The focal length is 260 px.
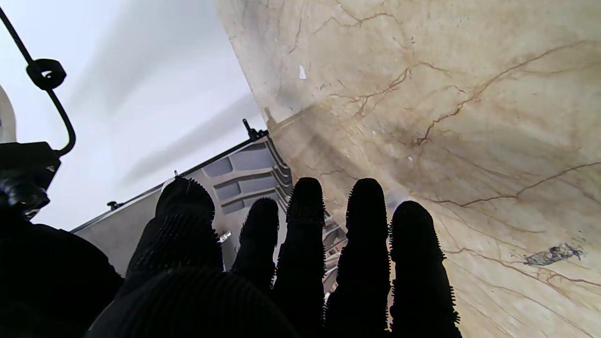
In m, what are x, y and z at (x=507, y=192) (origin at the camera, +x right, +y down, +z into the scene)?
(0.133, 0.009, 0.157)

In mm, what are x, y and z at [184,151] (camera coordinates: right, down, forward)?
(-658, -158, 1549)

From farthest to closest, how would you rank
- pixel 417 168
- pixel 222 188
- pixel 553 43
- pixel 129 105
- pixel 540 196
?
pixel 129 105 → pixel 222 188 → pixel 417 168 → pixel 540 196 → pixel 553 43

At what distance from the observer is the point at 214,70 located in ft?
4.490

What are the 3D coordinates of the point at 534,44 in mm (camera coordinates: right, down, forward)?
(104, -58, 109)

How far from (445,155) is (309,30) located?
0.192 meters

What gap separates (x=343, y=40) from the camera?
0.756 ft

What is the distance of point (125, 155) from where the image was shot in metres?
1.439

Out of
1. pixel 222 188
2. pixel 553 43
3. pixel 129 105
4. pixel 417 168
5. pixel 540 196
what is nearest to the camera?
pixel 553 43

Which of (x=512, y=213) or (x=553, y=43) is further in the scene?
(x=512, y=213)

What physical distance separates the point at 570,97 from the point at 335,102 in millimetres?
219

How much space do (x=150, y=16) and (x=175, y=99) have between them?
38.5 cm

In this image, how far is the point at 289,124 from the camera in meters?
0.557

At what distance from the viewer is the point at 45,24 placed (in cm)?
103.6

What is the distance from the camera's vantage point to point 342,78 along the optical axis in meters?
0.265

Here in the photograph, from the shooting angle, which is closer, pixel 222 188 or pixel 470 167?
pixel 470 167

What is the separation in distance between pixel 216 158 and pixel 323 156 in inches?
22.85

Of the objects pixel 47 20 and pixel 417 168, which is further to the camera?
pixel 47 20

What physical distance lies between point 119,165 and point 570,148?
5.718ft

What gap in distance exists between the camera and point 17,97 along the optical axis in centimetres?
110.3

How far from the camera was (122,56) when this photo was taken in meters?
1.200

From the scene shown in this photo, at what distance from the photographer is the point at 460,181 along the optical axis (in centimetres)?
19.0

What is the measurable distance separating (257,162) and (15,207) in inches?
30.91
